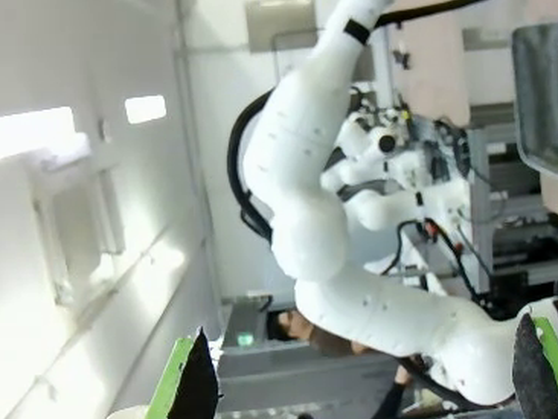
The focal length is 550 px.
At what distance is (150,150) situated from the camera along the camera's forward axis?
442.0 cm

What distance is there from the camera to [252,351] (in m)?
5.225

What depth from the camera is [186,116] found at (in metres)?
5.665

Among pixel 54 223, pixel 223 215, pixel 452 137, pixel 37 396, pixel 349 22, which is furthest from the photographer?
pixel 223 215

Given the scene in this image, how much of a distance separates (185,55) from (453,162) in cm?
442.3

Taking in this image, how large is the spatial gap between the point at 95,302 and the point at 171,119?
2548 millimetres

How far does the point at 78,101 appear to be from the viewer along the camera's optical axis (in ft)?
10.376

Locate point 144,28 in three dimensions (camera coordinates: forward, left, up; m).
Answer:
(4.583, 1.185, 1.545)

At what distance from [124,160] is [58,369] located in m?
1.750

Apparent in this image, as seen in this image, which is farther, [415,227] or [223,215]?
[223,215]

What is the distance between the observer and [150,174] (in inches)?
170.34

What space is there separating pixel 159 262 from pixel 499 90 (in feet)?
9.880

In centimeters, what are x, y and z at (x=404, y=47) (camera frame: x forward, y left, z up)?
(244.9, -56.7, 73.9)

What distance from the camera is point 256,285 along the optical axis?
602.0 cm

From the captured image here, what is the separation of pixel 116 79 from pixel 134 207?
3.021 feet

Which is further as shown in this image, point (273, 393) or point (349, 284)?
point (273, 393)

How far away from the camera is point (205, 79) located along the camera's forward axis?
5857mm

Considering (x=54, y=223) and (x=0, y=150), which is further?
(x=54, y=223)

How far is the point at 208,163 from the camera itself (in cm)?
592.5

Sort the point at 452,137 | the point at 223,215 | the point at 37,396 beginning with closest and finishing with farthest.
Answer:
the point at 452,137, the point at 37,396, the point at 223,215

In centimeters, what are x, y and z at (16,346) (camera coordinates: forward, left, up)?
(215.7, 112.0, -58.0)

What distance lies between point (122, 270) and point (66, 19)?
1.587 m

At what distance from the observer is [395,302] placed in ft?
2.684
